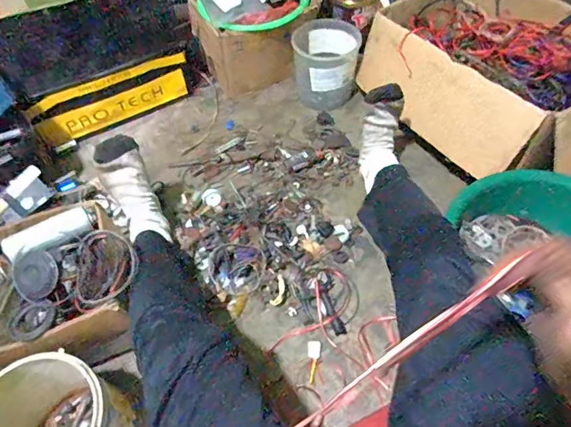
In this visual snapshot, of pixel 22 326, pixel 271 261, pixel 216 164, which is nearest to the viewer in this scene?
pixel 22 326

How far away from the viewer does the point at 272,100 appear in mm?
1154

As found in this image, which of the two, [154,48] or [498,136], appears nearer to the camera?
[498,136]

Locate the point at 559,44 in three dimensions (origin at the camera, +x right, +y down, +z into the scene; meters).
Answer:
(0.566, -0.349, 0.907)

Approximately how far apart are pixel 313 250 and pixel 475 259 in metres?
0.31

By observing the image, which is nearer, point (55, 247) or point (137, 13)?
point (55, 247)

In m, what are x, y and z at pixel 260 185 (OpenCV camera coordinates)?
(-0.056, -0.062, 0.991)

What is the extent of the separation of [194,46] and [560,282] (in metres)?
1.08

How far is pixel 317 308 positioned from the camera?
82.1 cm

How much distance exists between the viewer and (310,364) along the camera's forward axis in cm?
76.8

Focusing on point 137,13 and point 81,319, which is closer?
point 81,319

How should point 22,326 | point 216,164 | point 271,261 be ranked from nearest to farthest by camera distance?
point 22,326 < point 271,261 < point 216,164

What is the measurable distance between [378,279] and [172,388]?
1.506ft

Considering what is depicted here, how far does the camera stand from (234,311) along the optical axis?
827 mm

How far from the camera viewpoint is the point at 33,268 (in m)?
0.64

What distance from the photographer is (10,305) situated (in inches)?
25.08

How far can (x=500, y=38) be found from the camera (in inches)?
36.64

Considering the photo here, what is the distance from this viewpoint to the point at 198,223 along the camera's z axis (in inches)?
36.78

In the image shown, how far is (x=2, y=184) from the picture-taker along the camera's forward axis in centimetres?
86.1

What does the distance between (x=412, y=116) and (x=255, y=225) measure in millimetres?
445

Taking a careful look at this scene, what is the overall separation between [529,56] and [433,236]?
1.354 feet

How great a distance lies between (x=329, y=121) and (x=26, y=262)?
0.73m

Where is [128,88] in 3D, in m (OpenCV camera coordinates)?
(-0.389, -0.310, 1.086)
